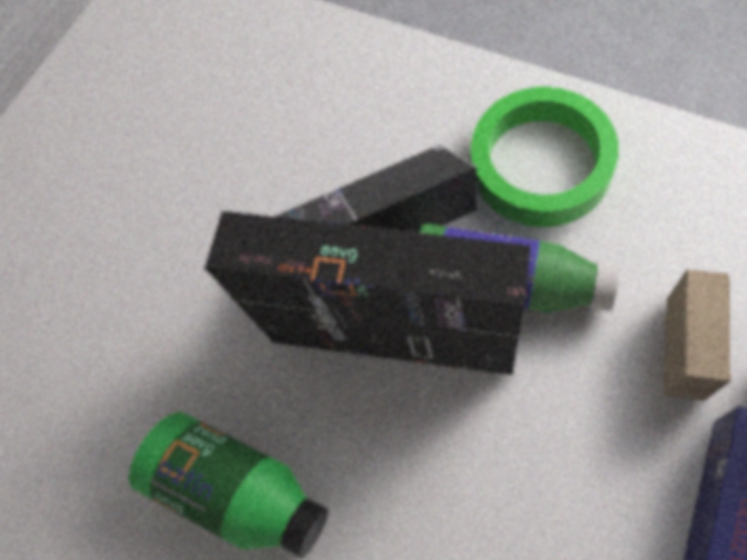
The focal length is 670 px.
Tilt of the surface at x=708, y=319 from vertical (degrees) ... 90
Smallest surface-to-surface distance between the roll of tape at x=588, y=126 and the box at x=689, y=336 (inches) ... 3.1
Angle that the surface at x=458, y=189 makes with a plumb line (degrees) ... 1
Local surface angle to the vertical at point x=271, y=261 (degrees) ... 90
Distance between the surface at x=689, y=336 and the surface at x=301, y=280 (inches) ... 8.6
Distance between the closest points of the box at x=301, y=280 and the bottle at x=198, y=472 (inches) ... 2.5
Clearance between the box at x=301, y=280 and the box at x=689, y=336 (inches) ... 3.7
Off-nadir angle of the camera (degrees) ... 25
